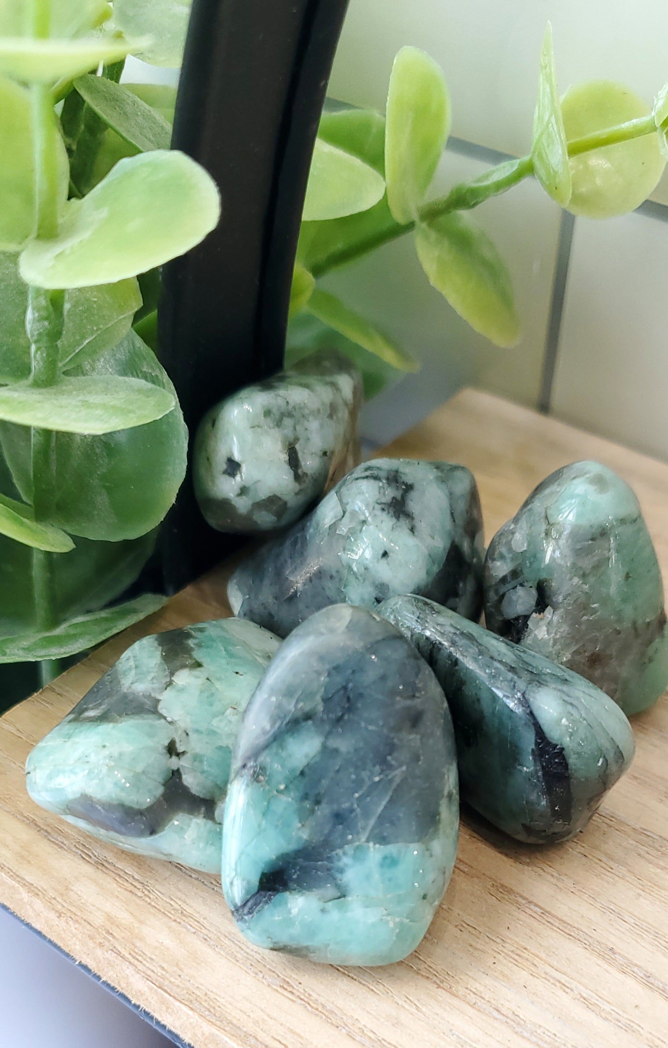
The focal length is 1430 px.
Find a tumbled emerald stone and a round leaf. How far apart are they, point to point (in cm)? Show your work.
Tumbled emerald stone: at (342, 797), depth: about 11.9 cm
Round leaf: at (128, 223), depth: about 11.5 cm
Gap in the image plane: about 5.0 cm
Depth gap = 11.9 - 11.5 = 0.4 cm
Total distance = sqrt(gap in the image plane^2 + depth gap^2) = sqrt(5.0^2 + 0.4^2) = 5.0 cm
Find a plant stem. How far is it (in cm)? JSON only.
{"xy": [482, 190], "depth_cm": 15.4}
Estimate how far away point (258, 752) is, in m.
0.120
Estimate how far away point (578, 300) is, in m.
0.184
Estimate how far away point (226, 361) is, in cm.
15.5
